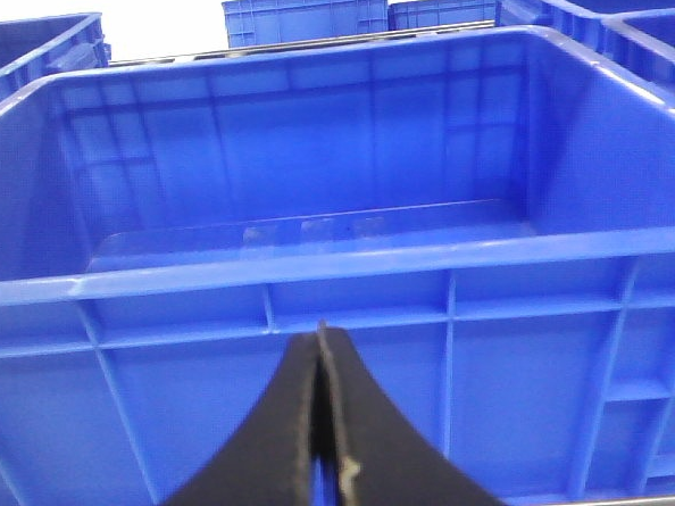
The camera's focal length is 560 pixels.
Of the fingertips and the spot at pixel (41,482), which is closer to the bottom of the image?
the spot at pixel (41,482)

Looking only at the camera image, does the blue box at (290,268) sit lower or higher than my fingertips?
higher

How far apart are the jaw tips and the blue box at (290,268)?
8.3 centimetres

